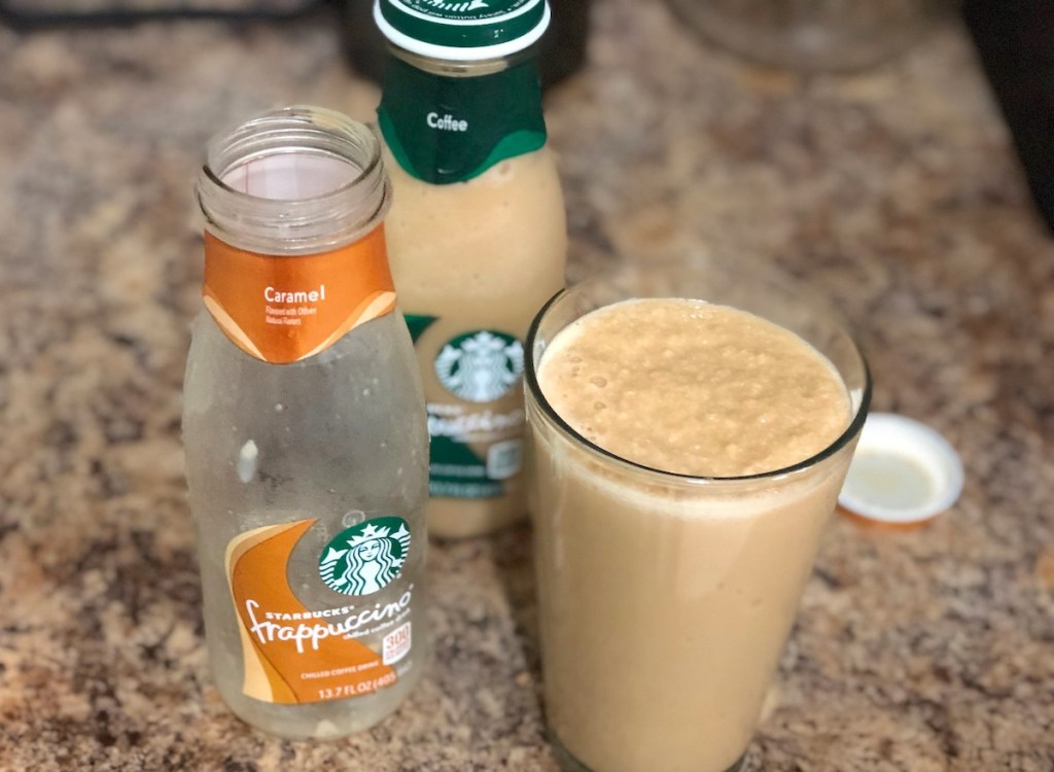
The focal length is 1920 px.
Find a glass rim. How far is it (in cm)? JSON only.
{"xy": [682, 476], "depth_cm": 47.8}
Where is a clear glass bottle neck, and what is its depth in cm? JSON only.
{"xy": [294, 182], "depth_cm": 51.3}
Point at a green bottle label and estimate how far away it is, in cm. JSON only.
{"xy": [473, 411], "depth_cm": 60.1}
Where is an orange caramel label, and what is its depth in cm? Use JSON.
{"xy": [296, 295], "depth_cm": 48.5}
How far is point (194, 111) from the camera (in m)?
0.848
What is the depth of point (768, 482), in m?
0.483
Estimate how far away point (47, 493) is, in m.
0.641
